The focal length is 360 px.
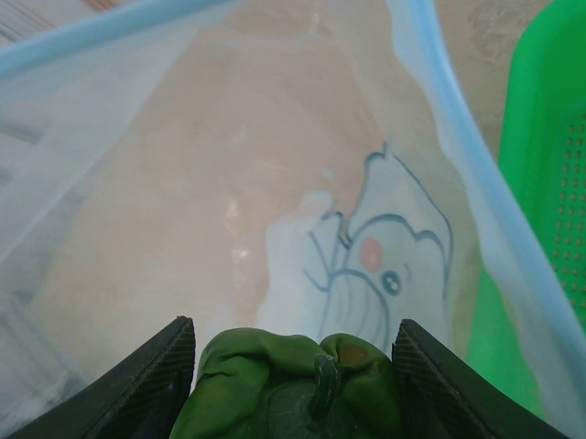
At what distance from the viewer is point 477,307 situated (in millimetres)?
212

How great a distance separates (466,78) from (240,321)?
33.6 cm

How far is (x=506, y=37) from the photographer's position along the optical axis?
33.9cm

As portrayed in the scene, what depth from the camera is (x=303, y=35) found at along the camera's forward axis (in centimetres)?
45.0

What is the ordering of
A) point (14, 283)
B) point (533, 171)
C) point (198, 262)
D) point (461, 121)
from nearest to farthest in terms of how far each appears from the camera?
1. point (533, 171)
2. point (461, 121)
3. point (198, 262)
4. point (14, 283)

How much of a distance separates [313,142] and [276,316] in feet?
0.636

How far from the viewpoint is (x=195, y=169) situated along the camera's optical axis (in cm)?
47.2

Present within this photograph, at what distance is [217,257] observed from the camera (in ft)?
1.386

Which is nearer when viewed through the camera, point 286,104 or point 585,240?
point 585,240

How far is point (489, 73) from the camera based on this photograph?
0.338 meters

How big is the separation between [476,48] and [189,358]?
38.8cm

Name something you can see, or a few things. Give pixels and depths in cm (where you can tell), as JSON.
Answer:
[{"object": "zipper", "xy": [458, 119], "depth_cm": 33.7}, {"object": "green mesh tray", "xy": [549, 183]}, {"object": "green toy pepper", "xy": [293, 389], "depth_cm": 8.8}]

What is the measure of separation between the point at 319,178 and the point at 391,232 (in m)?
0.098

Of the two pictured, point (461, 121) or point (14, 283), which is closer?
point (461, 121)

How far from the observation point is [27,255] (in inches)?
23.03

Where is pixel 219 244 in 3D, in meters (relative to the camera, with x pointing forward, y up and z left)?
(0.426, -0.032, 0.084)

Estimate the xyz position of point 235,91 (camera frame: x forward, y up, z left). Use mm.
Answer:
(475, 166, 73)

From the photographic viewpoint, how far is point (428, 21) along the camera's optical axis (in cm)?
37.8
